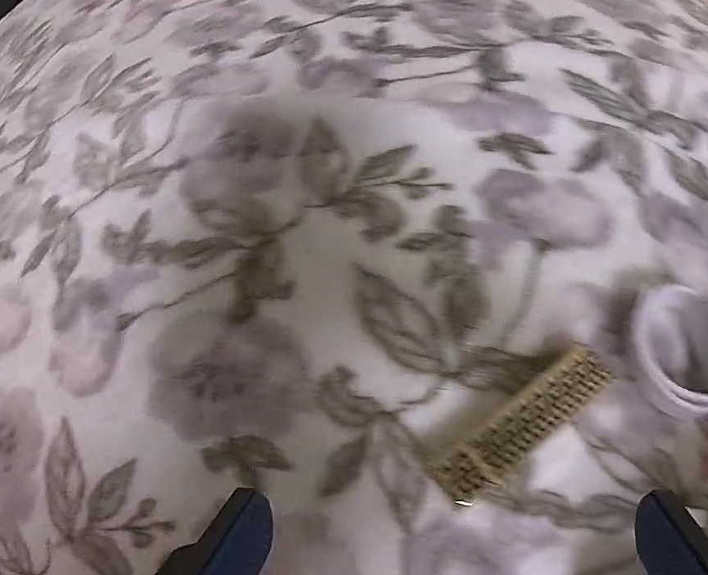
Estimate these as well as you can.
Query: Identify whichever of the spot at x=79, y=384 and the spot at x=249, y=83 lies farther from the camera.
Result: Probably the spot at x=249, y=83.
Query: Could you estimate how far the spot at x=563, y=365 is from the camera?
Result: Somewhere near 7.0 inches.
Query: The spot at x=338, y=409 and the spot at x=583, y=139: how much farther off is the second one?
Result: About 1.9 inches further away.
